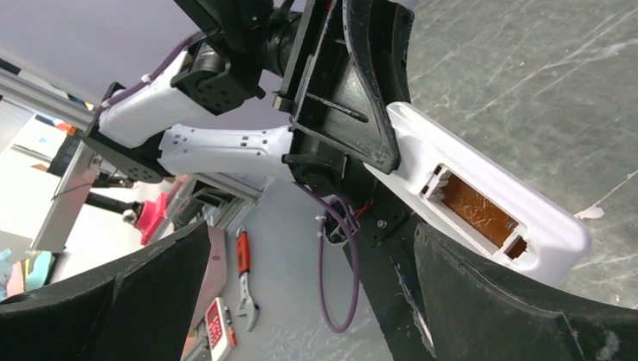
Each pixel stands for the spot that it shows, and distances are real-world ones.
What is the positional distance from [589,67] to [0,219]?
3.770m

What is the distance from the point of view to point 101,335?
7.9 centimetres

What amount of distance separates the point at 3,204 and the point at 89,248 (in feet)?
3.074

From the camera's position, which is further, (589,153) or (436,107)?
(436,107)

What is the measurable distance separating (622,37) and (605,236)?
0.211 metres

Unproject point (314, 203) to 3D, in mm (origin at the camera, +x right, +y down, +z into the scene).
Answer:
(-8, 42, 676)

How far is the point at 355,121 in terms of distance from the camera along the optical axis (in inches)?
9.36

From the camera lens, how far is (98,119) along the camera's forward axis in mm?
482

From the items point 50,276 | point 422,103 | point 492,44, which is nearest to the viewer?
point 492,44

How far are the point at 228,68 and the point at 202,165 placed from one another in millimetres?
229

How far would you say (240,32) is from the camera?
0.992 ft

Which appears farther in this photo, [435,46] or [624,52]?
[435,46]

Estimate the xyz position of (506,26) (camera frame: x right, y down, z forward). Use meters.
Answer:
(0.252, -0.207, 0.498)

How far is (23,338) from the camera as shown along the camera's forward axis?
59 millimetres

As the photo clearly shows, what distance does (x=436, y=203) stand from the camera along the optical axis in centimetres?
20.8

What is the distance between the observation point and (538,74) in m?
0.431

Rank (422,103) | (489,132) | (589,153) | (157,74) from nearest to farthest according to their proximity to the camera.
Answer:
(589,153) < (157,74) < (489,132) < (422,103)

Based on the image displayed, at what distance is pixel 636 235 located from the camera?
0.297m

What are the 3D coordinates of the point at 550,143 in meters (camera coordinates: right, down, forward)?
(0.241, -0.039, 0.386)

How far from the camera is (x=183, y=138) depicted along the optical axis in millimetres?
528

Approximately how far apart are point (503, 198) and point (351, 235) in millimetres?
346

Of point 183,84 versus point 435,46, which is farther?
point 435,46

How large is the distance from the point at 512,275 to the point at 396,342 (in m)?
0.371
